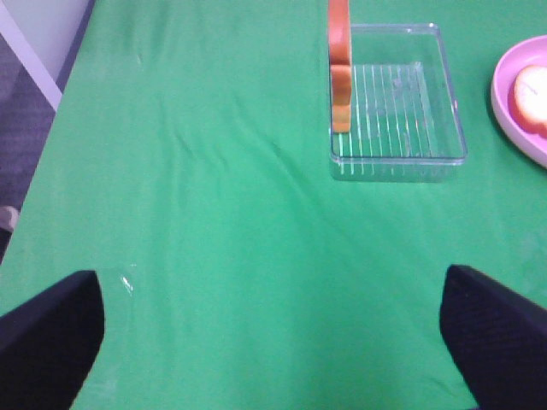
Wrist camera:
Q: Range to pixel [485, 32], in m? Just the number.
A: 0.566
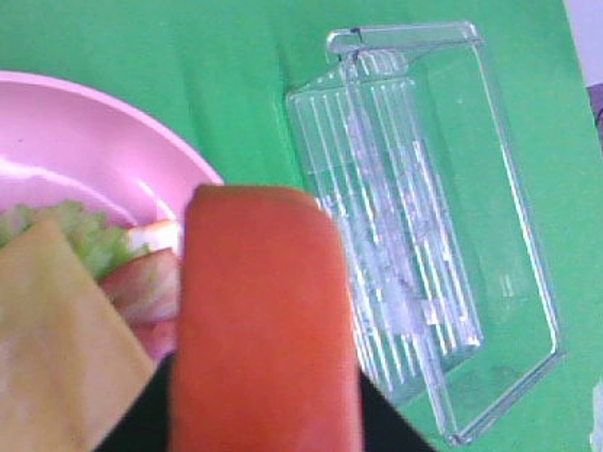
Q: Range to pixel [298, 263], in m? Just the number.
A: 0.081
